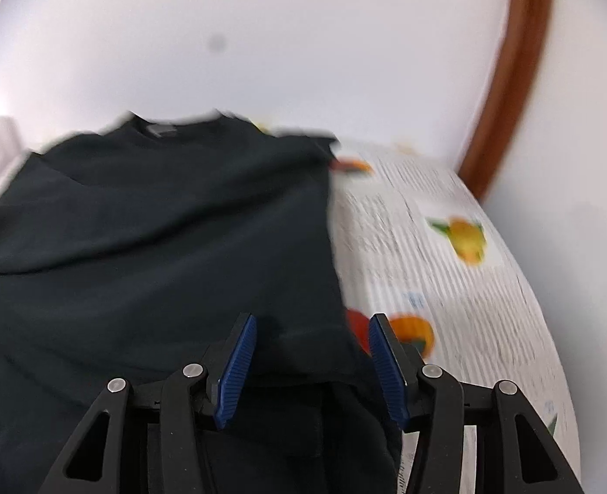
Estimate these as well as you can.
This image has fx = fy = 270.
[request] Can you tell how far point (255, 395) is from the camera?
[reply] 11.6 centimetres.
[request] How far off is point (342, 453) from whoever took this picture?
[reply] 10.3 centimetres.
[request] Tell me whether point (196, 260) is closer to the camera than point (482, 325).
[reply] Yes.
[request] Please tell me the depth of point (300, 372) as seen from the camera.
[reply] 11.6 centimetres.
[request] Given point (152, 54) and point (156, 113), return the one farther from the camera.
[reply] Point (156, 113).
[request] Tell me how far it is between point (196, 260) and point (342, 453).
[reply] 14.4 centimetres.
